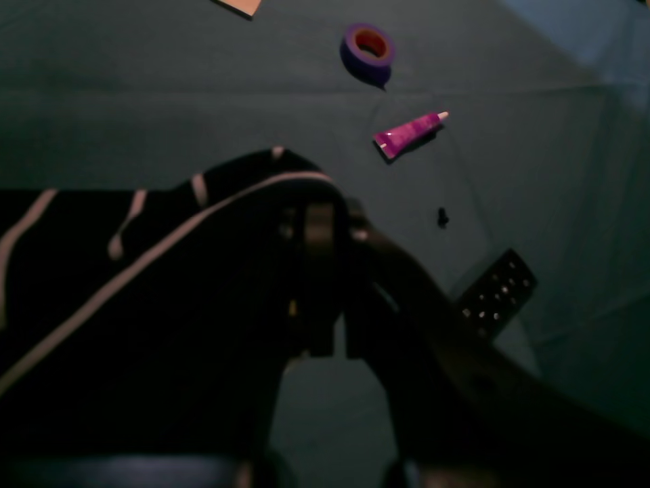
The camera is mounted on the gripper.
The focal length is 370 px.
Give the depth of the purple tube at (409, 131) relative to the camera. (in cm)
~32 centimeters.
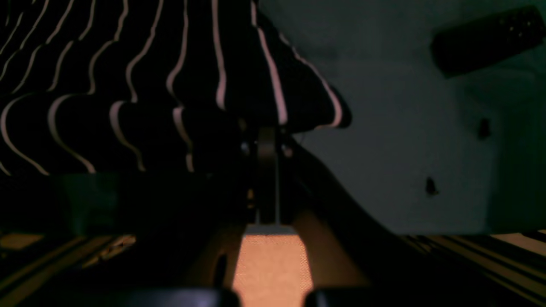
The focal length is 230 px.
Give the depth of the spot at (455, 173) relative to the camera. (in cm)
~24 centimeters.
